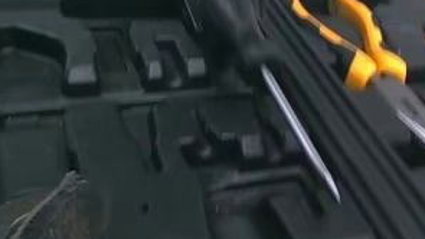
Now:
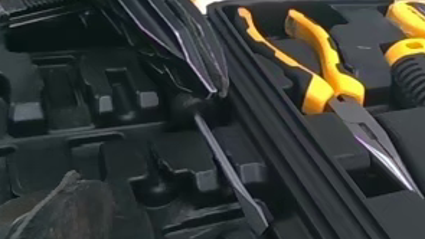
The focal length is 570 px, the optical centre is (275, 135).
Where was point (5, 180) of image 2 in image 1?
[61, 138]
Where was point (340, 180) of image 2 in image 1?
[383, 152]
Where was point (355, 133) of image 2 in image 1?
[397, 108]
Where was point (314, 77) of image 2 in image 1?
[358, 52]
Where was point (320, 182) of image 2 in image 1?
[362, 152]
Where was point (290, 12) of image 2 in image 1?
out of view
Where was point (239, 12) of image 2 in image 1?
out of view
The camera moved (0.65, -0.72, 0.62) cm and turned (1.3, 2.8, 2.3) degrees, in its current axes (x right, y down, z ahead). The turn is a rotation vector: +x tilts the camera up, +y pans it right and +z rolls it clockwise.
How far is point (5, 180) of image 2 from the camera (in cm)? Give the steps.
Same point in image 1: (61, 138)
Lens distortion: small
With the camera's turn undone = (61, 138) rotated by (-1.3, -2.8, -2.3) degrees = (29, 160)
Parallax in x = 29 - 5 = 24 px
Pixels from centre = 29 - 275 = -246 px
Depth = (focal length × move right - pixels from centre × move ahead) / parallax = (570 × 0.65 - (-246) × 0.62) / 24 = (370.5 - (-152.52)) / 24 = 523.02 / 24 = 21.8 cm
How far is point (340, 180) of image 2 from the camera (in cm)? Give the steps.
Same point in image 1: (383, 152)
Lens distortion: small
With the camera's turn undone = (383, 152) rotated by (-1.3, -2.8, -2.3) degrees = (355, 161)
Parallax in y = 161 - 180 = -19 px
Pixels from centre = 161 - 135 = 26 px
Depth = (focal length × move down - pixels from centre × move ahead) / parallax = (570 × (-0.72) - 26 × 0.62) / (-19) = (-410.4 - 16.12) / (-19) = -426.52 / (-19) = 22.4 cm
